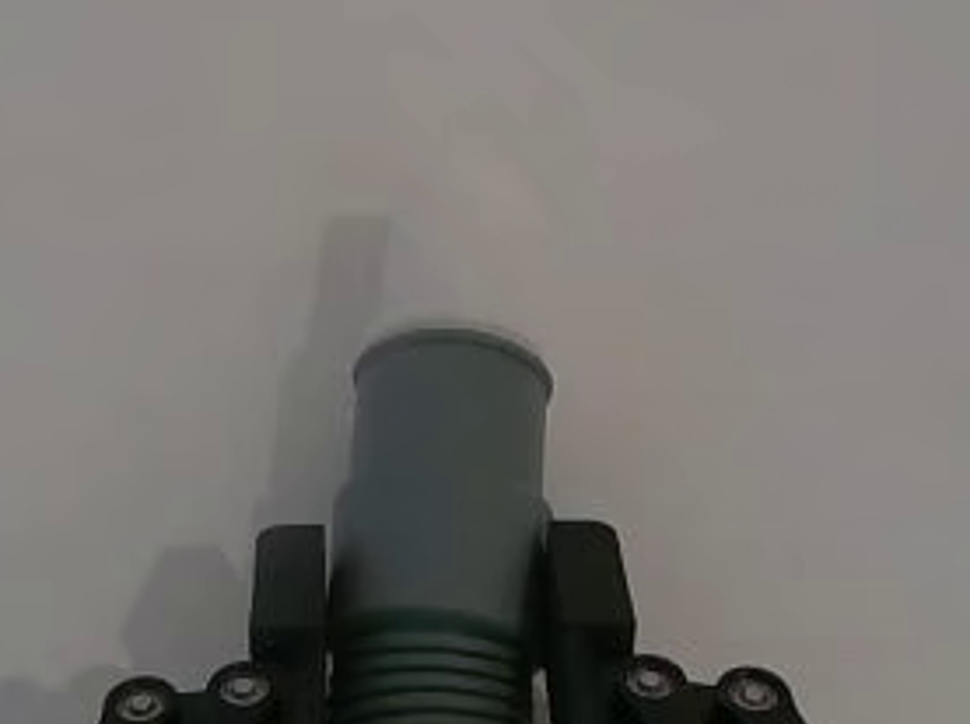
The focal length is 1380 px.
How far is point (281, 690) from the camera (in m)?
0.148
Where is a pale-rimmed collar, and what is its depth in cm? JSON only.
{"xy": [449, 372], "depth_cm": 16.9}
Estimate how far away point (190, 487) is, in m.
0.196
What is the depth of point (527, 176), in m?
0.211
